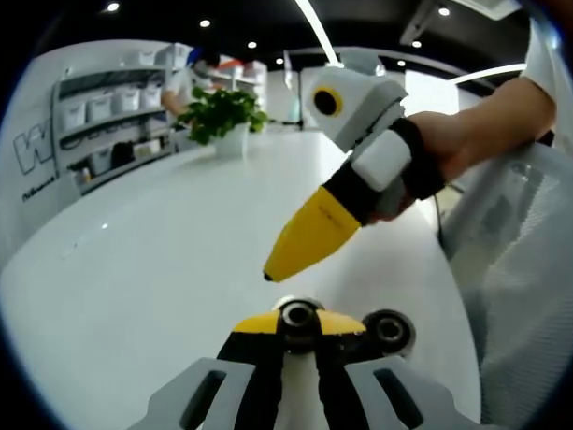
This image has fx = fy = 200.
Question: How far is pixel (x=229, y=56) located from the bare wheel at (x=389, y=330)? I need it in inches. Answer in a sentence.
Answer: Pixel (x=229, y=56) and the bare wheel at (x=389, y=330) are 184.9 inches apart.

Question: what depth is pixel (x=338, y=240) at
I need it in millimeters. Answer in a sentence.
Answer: Pixel (x=338, y=240) appears at a camera distance of 84 millimeters.

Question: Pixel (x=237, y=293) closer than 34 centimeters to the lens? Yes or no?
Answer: Yes

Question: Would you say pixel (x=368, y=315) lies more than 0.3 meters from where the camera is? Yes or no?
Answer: No

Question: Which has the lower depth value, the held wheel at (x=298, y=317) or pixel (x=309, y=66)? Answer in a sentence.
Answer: Comparing the held wheel at (x=298, y=317) and pixel (x=309, y=66), the smaller distance from the camera belongs to the held wheel at (x=298, y=317).

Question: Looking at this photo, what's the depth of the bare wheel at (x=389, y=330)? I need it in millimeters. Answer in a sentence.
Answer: The distance between the lens and the bare wheel at (x=389, y=330) is 102 millimeters.

